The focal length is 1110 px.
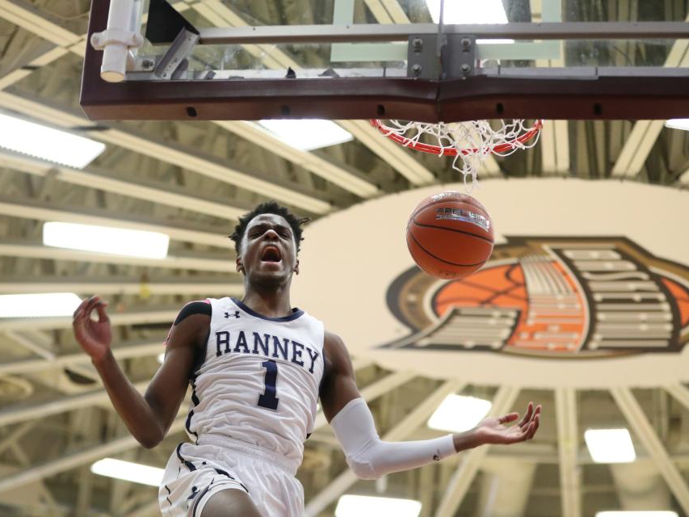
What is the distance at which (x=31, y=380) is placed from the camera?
17.8 m

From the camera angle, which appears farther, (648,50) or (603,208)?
(603,208)

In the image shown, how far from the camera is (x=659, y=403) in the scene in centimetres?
1802

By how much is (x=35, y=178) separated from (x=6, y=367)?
3496 mm

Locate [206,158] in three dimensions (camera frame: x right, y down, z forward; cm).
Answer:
(-152, -110, 1218)

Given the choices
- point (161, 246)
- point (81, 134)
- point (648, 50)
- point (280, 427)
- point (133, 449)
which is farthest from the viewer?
point (133, 449)

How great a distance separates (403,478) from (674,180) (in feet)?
33.8

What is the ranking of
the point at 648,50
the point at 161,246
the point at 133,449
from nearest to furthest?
1. the point at 648,50
2. the point at 161,246
3. the point at 133,449

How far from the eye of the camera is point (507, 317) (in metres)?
13.8

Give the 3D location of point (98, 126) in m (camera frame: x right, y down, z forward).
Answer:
(-2.56, -1.37, 11.52)

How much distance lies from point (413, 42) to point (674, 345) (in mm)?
9430

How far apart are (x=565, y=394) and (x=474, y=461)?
8.04 feet

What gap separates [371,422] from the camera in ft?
18.2

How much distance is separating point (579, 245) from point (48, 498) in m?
12.3

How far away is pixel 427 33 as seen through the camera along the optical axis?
6.08m

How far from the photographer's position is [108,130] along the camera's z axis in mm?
11485

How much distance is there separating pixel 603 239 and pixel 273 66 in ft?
23.8

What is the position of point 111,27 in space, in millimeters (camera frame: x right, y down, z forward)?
(-1263, -1252, 5988)

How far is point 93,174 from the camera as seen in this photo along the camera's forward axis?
12.4 meters

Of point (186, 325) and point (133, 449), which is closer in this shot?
point (186, 325)

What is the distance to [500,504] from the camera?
67.9 ft

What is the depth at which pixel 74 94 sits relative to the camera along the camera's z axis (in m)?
12.0

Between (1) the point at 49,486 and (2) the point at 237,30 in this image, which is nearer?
(2) the point at 237,30
